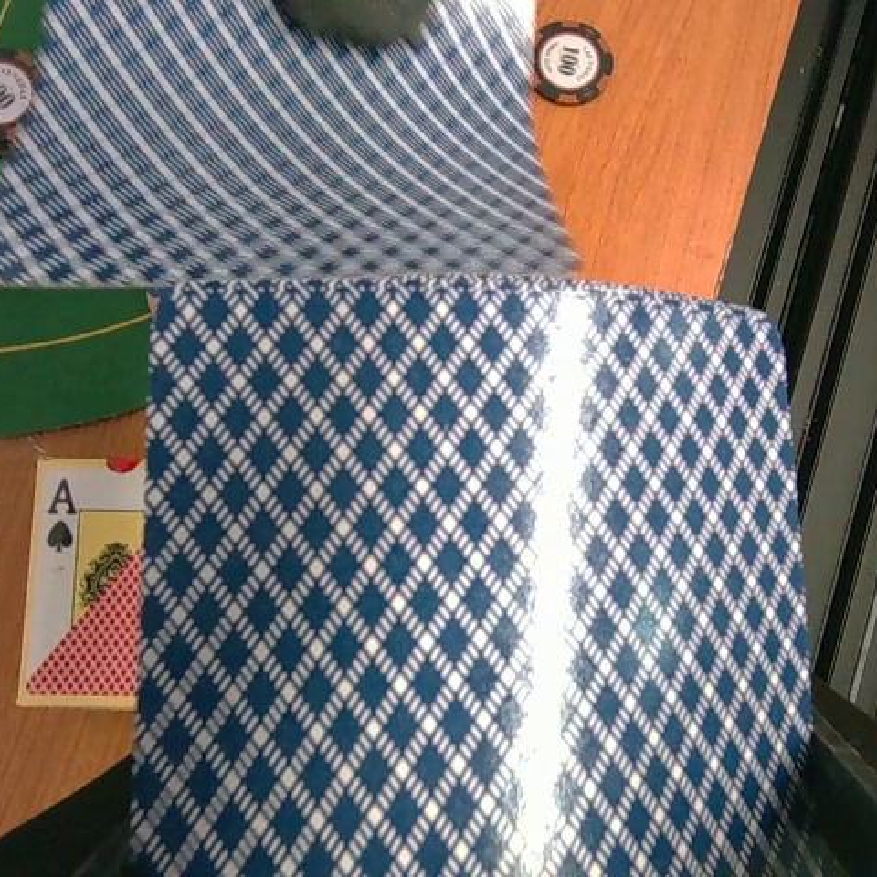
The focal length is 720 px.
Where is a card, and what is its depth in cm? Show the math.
Location: (79, 656)
Opposite edges: (76, 706), (87, 458)
Size in the image = √((87 - 76)² + (706 - 458)²) = 248 px
Real size ≈ 9.1 cm
Distance from the camera = focal length × real size / size in the image = 720 × 9.1 / 248 = 26.4 cm
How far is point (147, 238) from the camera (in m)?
0.087
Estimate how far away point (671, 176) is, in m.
0.317
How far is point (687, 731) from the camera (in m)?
0.063
